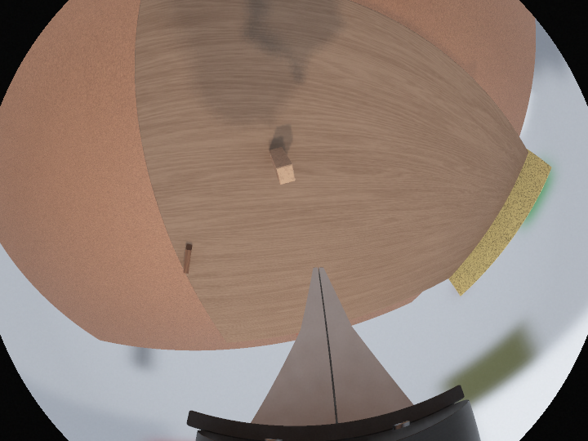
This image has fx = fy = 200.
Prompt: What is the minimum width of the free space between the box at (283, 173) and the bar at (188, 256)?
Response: 172mm

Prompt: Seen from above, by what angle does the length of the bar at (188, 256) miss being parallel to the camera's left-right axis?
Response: 63°

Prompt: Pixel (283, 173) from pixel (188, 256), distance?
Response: 202mm

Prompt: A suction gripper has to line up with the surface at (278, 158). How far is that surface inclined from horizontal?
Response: 90°

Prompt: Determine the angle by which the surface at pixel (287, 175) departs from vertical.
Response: 90°

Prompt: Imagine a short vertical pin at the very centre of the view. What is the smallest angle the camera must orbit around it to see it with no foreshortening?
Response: 47°

